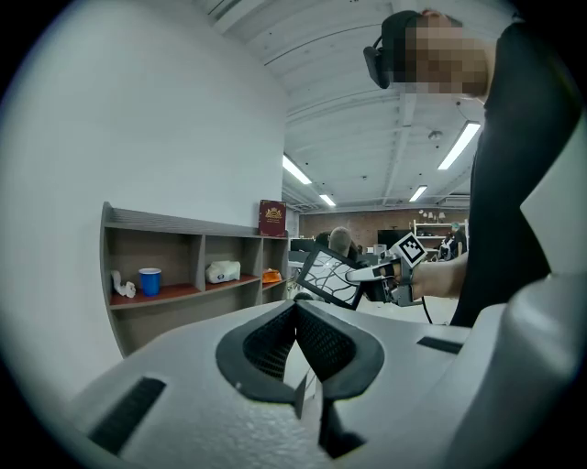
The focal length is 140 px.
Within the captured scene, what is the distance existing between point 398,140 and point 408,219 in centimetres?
338.2

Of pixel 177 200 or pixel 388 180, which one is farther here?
pixel 388 180

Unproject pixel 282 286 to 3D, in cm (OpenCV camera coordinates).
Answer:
(-7.0, 37.1, 90.5)

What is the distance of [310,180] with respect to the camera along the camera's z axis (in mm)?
2722

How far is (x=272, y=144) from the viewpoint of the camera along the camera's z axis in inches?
39.33

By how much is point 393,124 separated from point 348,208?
3106 millimetres

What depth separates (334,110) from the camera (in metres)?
1.449

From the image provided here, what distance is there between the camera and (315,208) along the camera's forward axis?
4580 millimetres

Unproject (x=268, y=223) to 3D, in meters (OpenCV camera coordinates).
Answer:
(-0.151, -0.050, 0.827)

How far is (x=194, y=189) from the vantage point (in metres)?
0.510

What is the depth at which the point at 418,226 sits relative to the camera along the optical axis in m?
3.657

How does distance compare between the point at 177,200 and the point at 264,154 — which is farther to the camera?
the point at 264,154

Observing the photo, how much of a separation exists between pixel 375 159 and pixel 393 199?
214.3cm

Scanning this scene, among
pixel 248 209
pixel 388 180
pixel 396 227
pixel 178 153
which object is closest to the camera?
pixel 178 153

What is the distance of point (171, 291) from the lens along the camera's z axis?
14.19 inches

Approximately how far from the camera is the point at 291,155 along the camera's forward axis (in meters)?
2.620

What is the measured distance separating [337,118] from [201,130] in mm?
1962

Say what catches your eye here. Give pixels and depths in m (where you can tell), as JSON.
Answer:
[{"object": "red book", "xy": [271, 217], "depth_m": 0.834}, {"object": "grey open shelf", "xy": [198, 267], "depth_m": 0.439}, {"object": "blue cup", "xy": [149, 280]}]
